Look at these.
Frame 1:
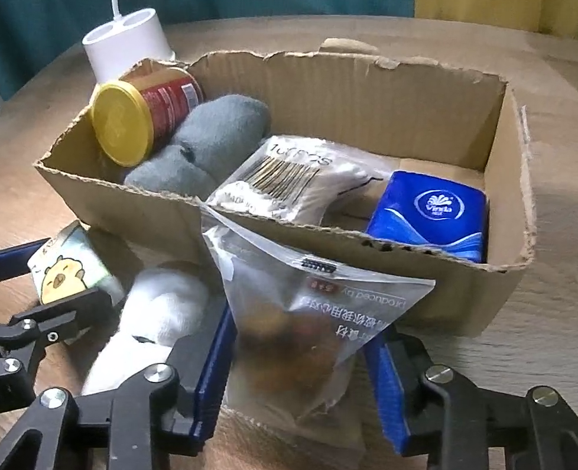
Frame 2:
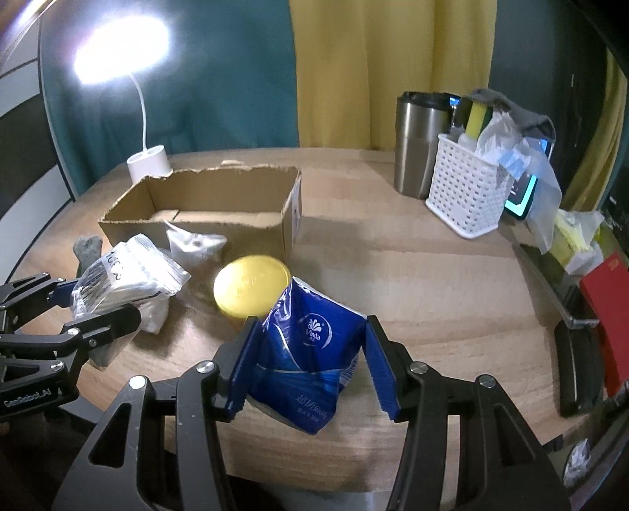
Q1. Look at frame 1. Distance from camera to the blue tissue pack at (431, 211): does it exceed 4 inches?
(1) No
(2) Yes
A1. 2

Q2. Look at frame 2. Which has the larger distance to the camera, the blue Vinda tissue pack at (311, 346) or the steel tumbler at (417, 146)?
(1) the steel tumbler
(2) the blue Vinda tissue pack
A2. 1

